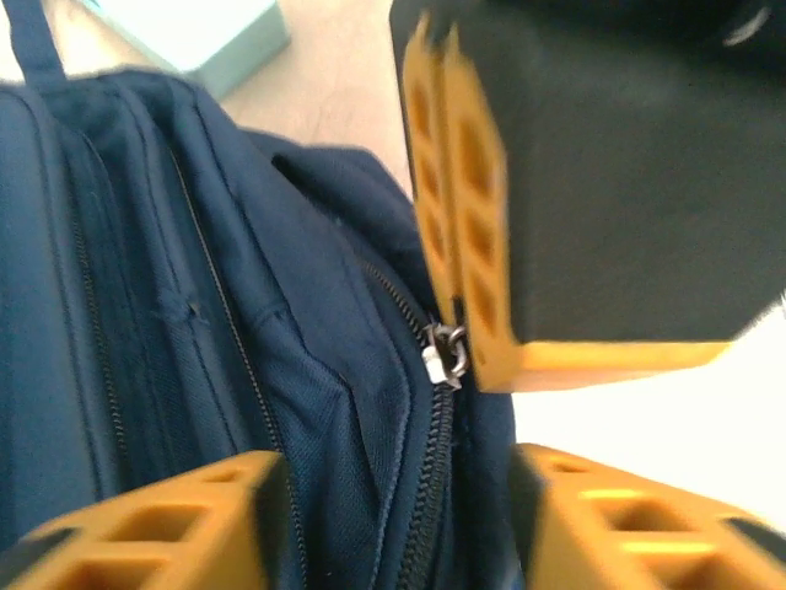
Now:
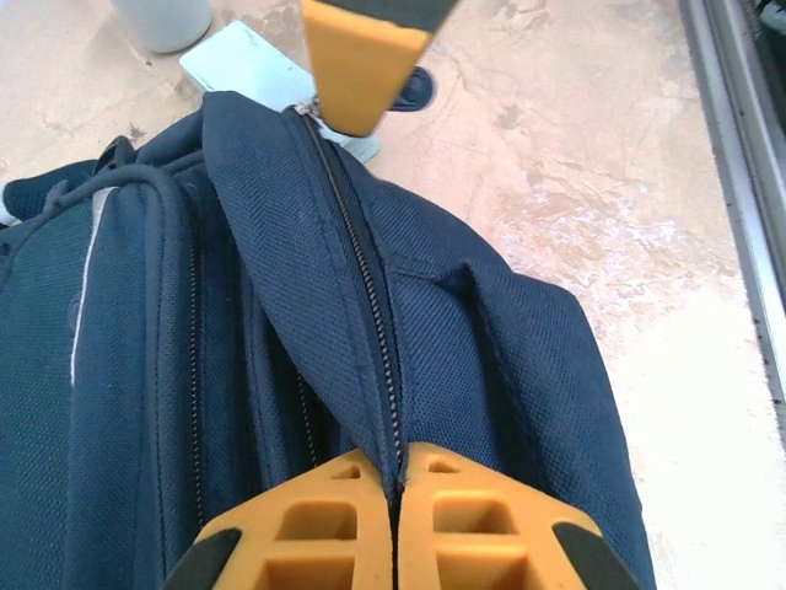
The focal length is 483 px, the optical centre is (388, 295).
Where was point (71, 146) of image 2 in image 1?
out of view
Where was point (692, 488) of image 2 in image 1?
[700, 422]
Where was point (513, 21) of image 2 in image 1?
out of view
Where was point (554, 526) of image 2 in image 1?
on the gripper
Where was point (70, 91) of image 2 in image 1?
out of view
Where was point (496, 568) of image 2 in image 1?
on the gripper
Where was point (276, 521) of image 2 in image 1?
on the gripper
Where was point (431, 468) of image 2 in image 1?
on the gripper
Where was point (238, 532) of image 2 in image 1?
on the gripper
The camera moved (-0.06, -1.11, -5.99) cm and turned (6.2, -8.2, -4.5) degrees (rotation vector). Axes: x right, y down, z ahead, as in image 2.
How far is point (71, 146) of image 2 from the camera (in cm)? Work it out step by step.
In image 1: out of view, so can't triangulate
Depth: about 41.5 cm
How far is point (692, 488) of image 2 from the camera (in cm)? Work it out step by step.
In image 1: (700, 422)
Lens distortion: small
With the camera's turn undone = (700, 422) rotated by (-6.2, 8.2, 4.5) degrees = (810, 530)
Shift in x = 810 - 692 = 118 px
Pixels from centre = 810 - 388 = 422 px
Depth = (focal length * move right - pixels from centre * move ahead) / shift = (483 * (-0.06) - 422 * (-5.99)) / 118 = (-28.98 - (-2527.78)) / 118 = 2498.8 / 118 = 21.2 cm
